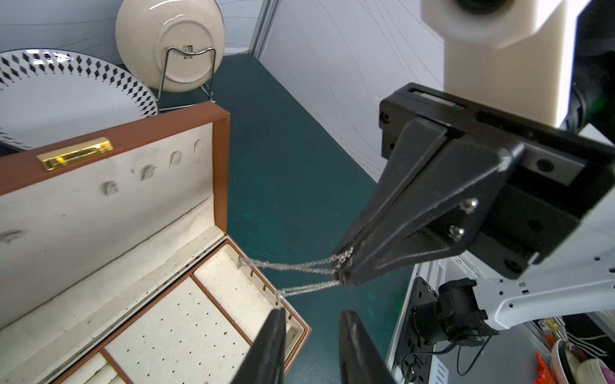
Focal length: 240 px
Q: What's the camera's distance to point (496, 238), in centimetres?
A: 10.8cm
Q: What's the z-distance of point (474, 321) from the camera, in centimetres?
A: 36.4cm
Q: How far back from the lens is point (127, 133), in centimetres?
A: 16.8cm
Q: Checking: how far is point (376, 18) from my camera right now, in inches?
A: 21.6in
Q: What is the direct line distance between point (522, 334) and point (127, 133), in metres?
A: 0.937m
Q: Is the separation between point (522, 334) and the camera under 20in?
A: nope
